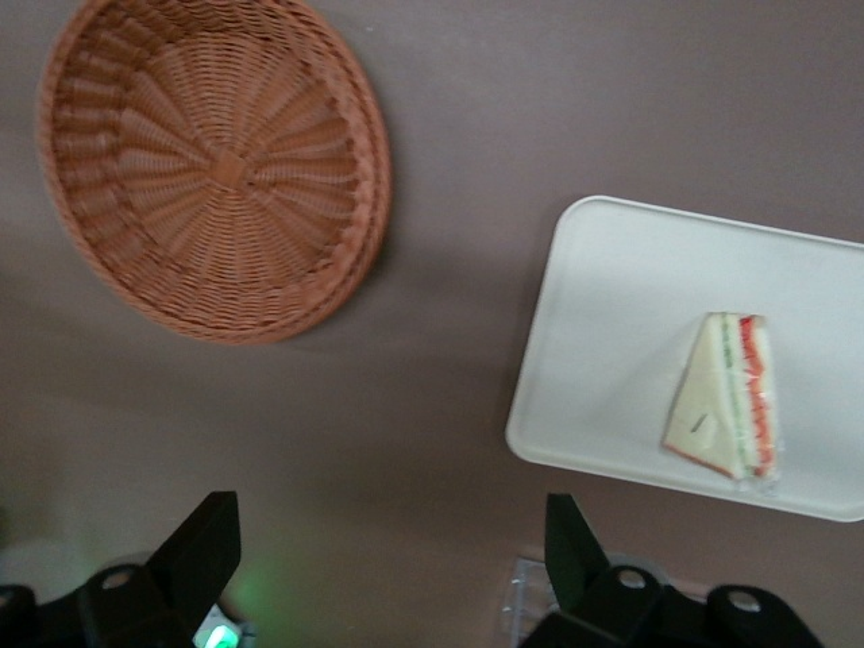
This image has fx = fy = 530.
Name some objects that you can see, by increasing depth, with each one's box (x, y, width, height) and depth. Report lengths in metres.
wrapped sandwich: [663, 313, 115, 169]; 0.450 m
brown wicker basket: [39, 0, 351, 343]; 0.454 m
white rectangular tray: [506, 197, 358, 324]; 0.467 m

